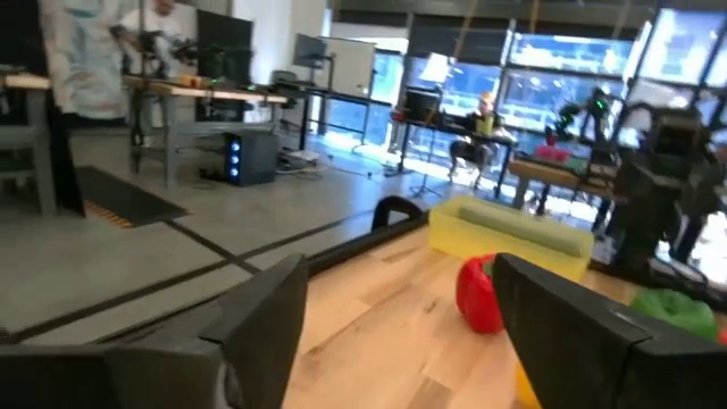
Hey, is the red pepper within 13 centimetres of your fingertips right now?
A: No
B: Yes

A: No

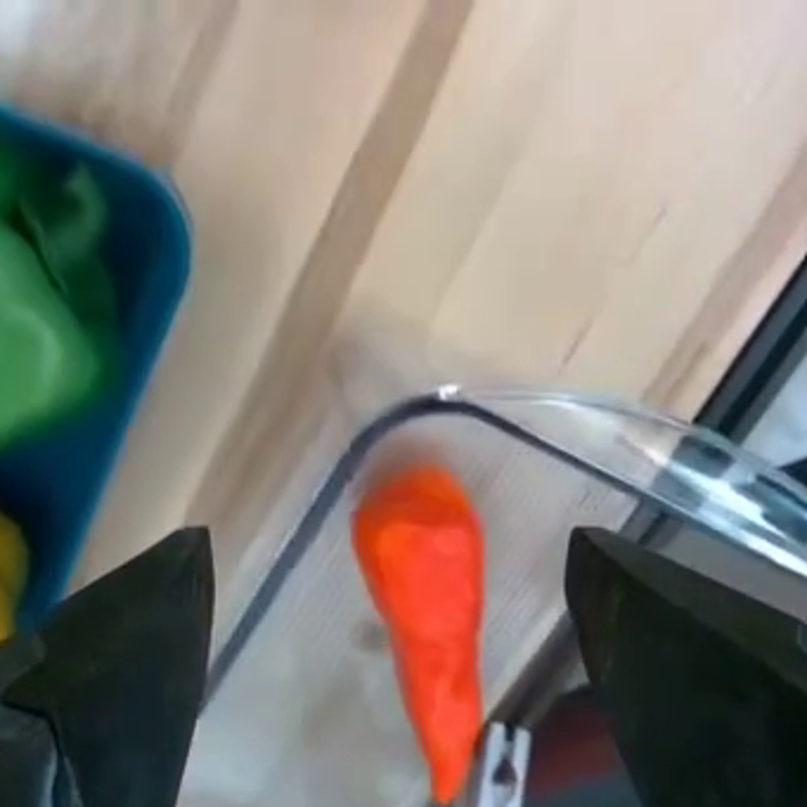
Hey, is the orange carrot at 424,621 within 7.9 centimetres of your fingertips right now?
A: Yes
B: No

B: No

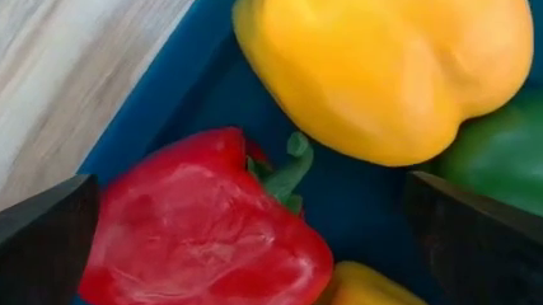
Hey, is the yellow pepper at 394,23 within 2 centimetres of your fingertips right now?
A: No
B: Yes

A: No

